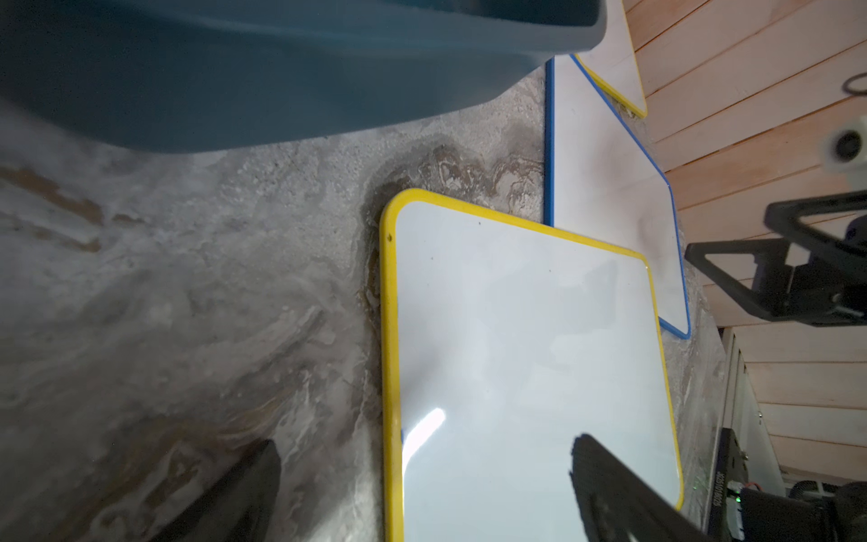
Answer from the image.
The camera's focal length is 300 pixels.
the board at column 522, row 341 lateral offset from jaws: 55 millimetres right
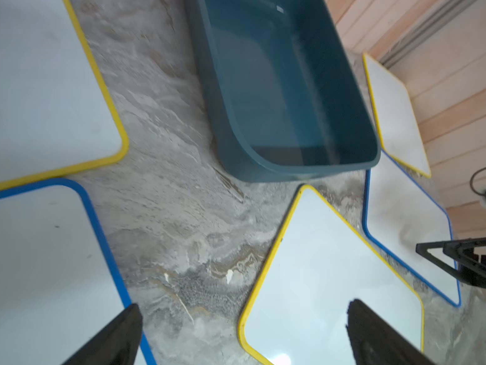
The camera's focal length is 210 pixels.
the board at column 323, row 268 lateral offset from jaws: 105 millimetres right
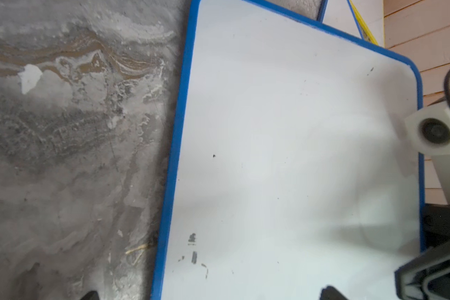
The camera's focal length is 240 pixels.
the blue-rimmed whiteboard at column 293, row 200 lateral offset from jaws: 58 millimetres right
